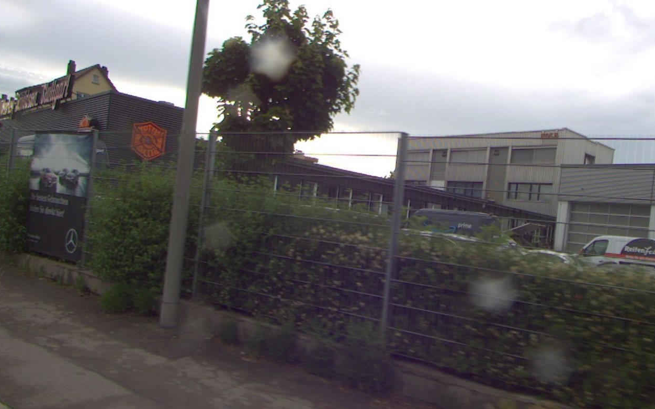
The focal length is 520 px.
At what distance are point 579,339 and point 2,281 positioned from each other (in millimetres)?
7243

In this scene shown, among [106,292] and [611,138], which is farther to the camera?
[106,292]

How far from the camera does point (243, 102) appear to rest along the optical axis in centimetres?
859

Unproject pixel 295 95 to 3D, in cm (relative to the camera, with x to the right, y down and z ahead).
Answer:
(-52, -174, 879)

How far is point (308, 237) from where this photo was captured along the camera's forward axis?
5098mm

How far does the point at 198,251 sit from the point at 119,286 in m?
1.20

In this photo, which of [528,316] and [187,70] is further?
[187,70]

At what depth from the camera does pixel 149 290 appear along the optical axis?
6.28 m

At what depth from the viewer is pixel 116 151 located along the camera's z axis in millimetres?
7211

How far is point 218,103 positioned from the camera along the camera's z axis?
874 centimetres

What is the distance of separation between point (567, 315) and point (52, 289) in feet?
20.9

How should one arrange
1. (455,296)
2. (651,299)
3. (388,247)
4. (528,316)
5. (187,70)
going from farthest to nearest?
1. (187,70)
2. (388,247)
3. (455,296)
4. (528,316)
5. (651,299)

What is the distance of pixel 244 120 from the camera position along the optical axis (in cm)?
866

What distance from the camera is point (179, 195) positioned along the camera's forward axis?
225 inches

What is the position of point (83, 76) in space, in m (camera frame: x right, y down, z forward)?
(-20.52, -10.42, 46.64)

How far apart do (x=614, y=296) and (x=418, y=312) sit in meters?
1.55

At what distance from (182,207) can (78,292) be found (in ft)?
7.94

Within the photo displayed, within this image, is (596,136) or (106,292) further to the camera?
(106,292)

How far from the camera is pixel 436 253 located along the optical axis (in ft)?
14.1

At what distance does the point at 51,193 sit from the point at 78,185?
84 centimetres

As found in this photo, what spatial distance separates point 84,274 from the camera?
724cm

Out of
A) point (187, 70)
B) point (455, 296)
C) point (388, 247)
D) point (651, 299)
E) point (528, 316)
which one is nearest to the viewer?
point (651, 299)

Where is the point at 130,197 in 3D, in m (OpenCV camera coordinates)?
(-2.43, -0.08, 6.69)
